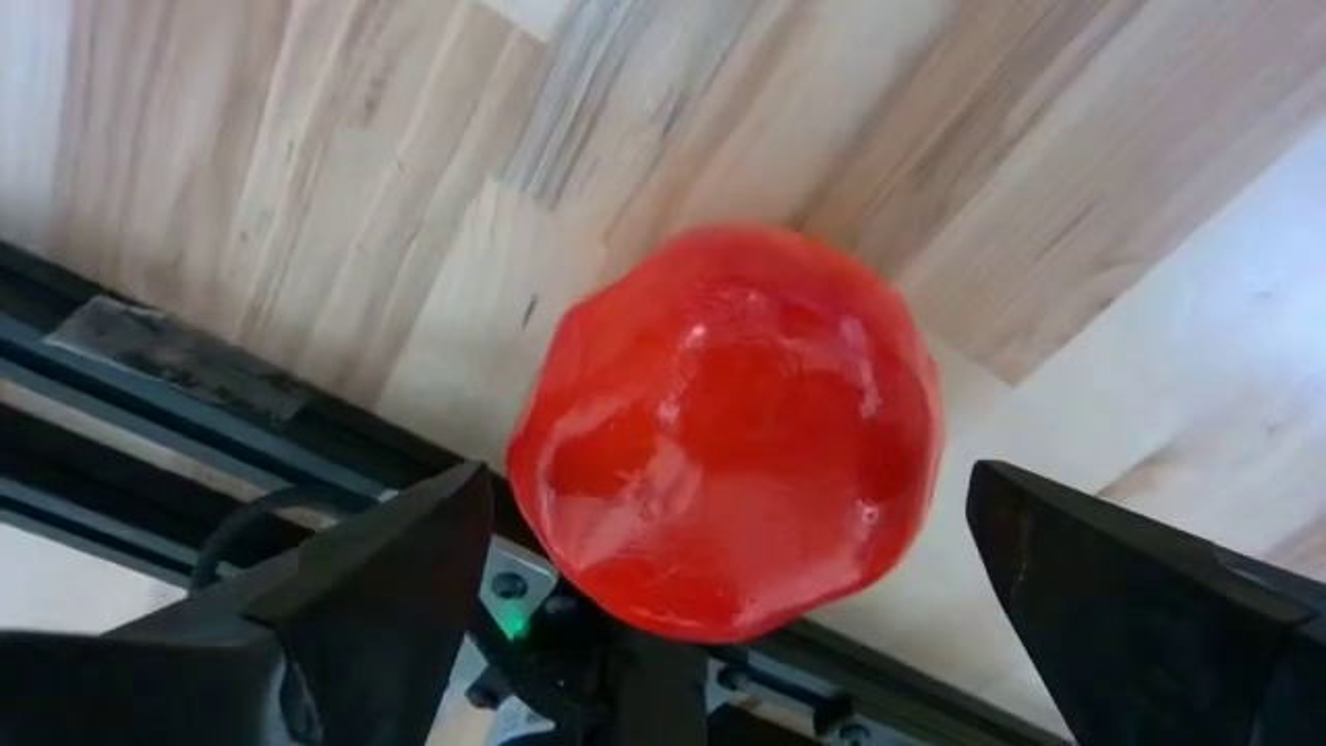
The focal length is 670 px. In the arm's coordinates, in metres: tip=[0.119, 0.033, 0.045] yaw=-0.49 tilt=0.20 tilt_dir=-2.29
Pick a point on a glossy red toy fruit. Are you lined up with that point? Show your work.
Glossy red toy fruit: at (726, 438)
Where the gripper would land: (731, 497)
Error right in the picture ≈ -0.002 m
Error up in the picture ≈ 0.014 m
Picture right, in the arm's axes = (cos(yaw), sin(yaw)) = (cos(-0.49), sin(-0.49)) = (0.882, -0.471)
Picture up, in the arm's axes = (-sin(yaw), cos(yaw)) = (0.471, 0.882)
Move = error right × picture right + error up × picture up = -0.002 × (0.882, -0.471) + 0.014 × (0.471, 0.882) = (0.005, 0.013) m
New position = tip + move = (0.119, 0.033) + (0.005, 0.013) = (0.124, 0.046) m
Length of the move = √(0.005² + 0.013²) = 0.014 m
Lined up (within 0.02 m)? 0.014 < 0.02, so yes
